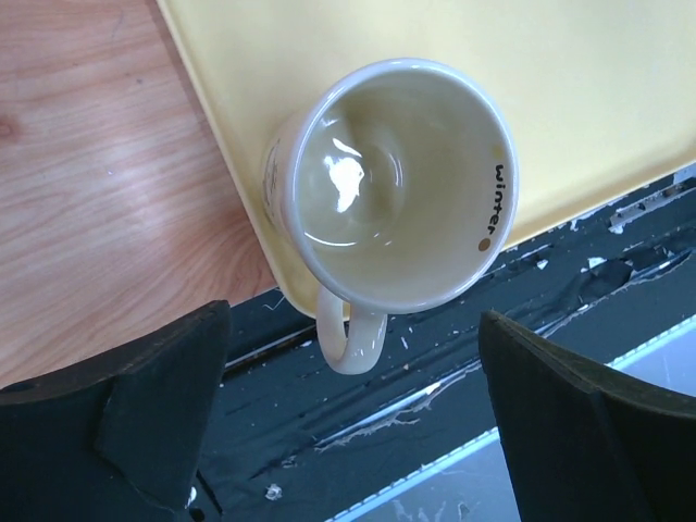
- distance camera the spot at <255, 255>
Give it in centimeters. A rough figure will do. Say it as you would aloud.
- twenty-two centimetres
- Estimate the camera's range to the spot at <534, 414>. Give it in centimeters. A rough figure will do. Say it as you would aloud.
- ten centimetres
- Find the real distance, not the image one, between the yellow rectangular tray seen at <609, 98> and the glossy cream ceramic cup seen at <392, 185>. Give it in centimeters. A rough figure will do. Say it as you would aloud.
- sixteen centimetres
